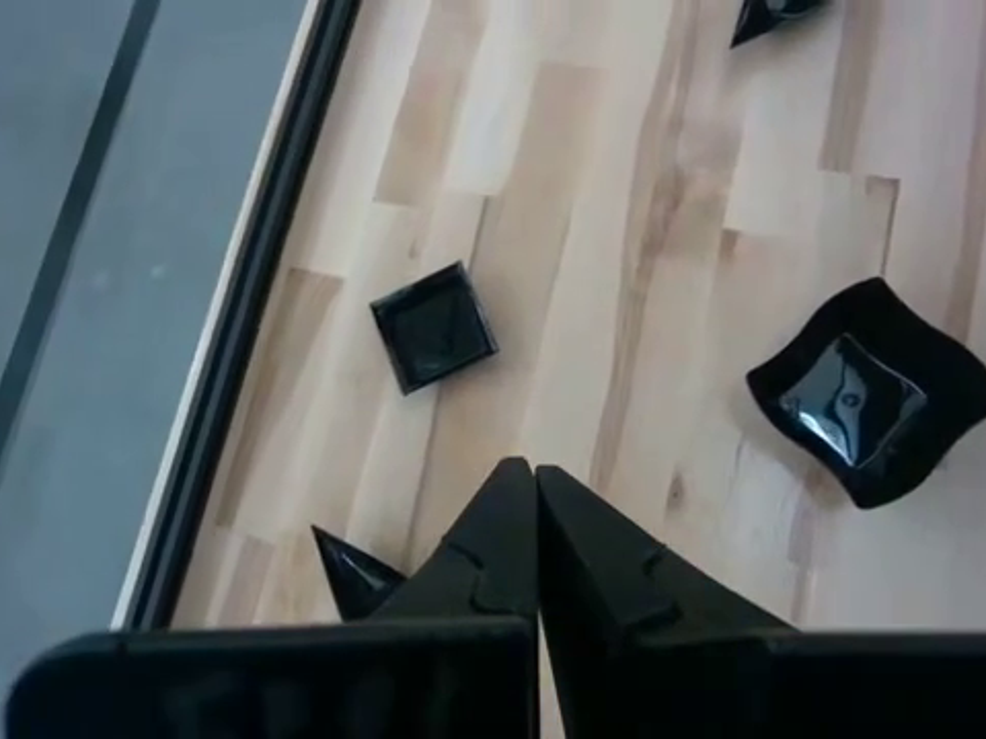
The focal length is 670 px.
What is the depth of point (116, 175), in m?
1.572
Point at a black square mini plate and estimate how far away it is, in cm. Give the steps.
Position in the image: (874, 391)
Edges: (810, 319), (938, 461)
Apparent span = √((938 − 810)² + (461 − 319)²) = 191 px
Actual span ≈ 8.7 cm
Depth = focal length × actual span ÷ apparent span = 670 × 8.7 ÷ 191 = 30.5 cm
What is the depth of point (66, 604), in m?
1.394
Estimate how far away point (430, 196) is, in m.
0.428
